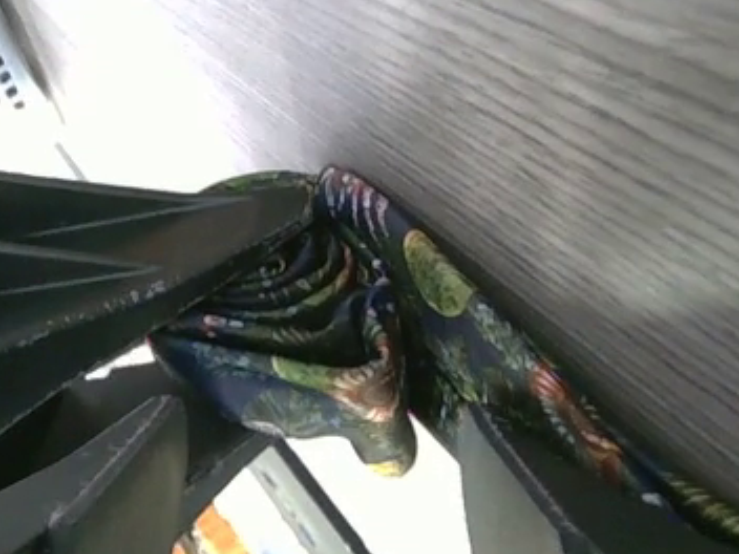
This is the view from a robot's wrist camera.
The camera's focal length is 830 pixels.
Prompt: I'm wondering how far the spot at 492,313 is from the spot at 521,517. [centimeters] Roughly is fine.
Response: ~5 centimeters.

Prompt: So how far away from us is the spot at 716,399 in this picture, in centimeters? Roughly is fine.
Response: ~11 centimeters.

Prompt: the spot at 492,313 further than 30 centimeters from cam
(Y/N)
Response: N.

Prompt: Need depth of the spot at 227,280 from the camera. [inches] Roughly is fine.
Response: ~7 inches.

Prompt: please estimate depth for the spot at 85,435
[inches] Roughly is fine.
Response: ~8 inches.

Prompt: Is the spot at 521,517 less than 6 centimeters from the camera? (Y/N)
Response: N.

